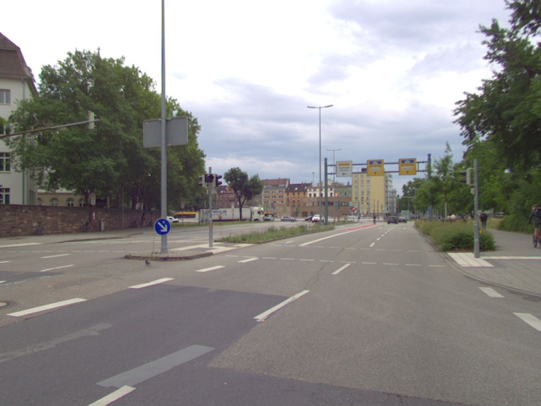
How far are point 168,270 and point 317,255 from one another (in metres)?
7.05

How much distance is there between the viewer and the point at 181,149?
2167 inches

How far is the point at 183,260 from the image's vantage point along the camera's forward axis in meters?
13.9

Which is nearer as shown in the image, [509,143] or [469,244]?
[469,244]

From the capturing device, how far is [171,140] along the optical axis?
52.4 ft

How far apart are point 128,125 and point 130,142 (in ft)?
14.1

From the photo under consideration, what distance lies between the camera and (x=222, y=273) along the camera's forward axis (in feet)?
36.4

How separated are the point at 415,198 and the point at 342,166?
2226 cm

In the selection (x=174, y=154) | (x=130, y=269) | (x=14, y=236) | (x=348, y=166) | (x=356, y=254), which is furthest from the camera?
(x=348, y=166)

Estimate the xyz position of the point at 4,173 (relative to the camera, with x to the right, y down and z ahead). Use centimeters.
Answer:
(-2641, -284, 4312)

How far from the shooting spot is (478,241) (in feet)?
56.9

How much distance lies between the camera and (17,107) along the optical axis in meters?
43.7

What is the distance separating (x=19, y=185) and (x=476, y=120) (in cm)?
4138

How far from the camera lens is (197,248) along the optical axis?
18.3m

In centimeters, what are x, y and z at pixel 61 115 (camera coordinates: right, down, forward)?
(-1878, -767, 3942)

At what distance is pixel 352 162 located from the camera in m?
52.1

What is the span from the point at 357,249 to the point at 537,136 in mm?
25681

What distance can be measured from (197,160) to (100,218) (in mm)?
14349

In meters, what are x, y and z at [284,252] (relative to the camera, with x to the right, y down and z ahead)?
(0.48, 1.84, 17.89)

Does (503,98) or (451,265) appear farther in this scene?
(503,98)

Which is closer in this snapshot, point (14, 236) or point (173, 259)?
point (173, 259)

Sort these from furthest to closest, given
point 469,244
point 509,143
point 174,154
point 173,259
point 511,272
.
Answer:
1. point 174,154
2. point 509,143
3. point 469,244
4. point 173,259
5. point 511,272

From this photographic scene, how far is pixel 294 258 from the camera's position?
15.7m
